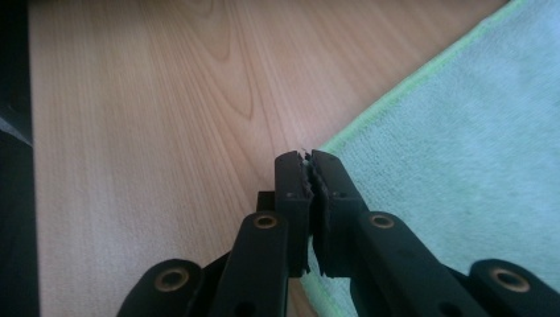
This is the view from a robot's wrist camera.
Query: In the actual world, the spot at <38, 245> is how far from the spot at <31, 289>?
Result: 1.7cm
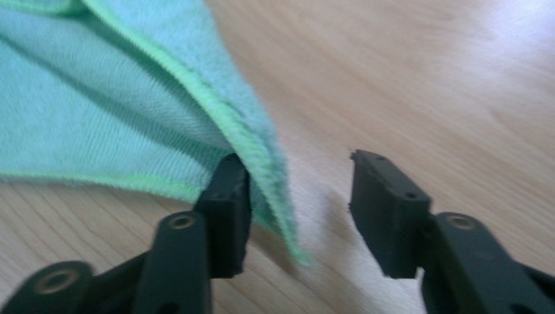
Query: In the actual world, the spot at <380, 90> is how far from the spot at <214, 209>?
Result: 11.5cm
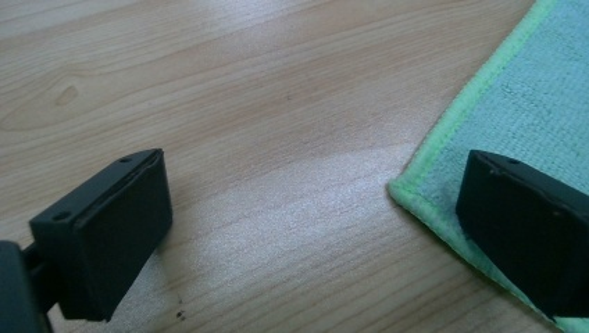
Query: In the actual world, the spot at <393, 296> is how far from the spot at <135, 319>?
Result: 7.4cm
